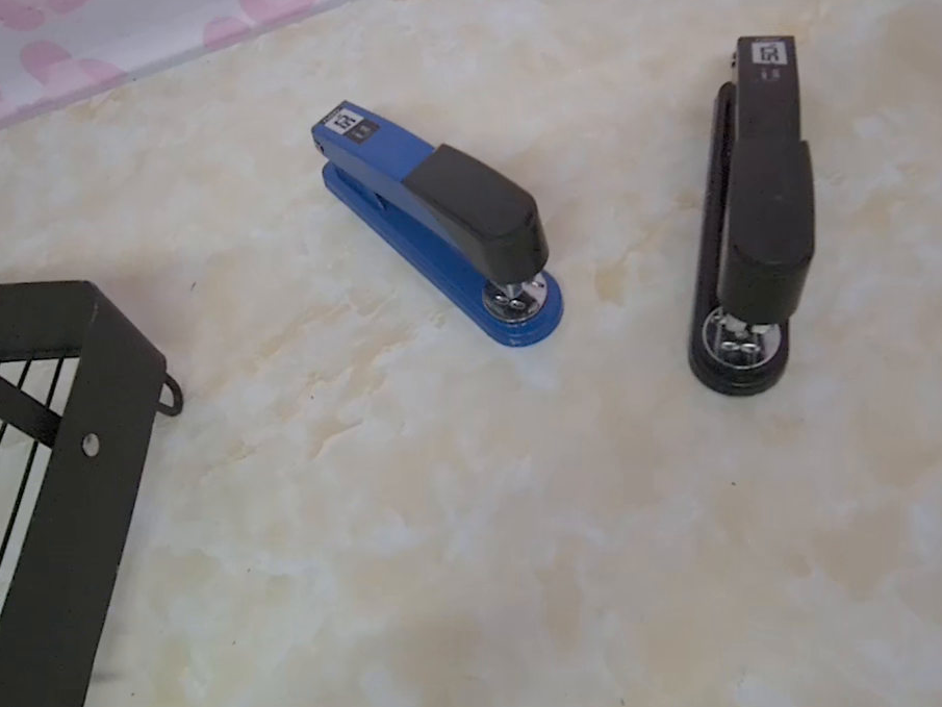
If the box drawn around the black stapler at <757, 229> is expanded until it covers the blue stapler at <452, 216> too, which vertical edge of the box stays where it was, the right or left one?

right

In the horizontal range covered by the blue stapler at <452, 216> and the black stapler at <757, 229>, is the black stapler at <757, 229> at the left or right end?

right

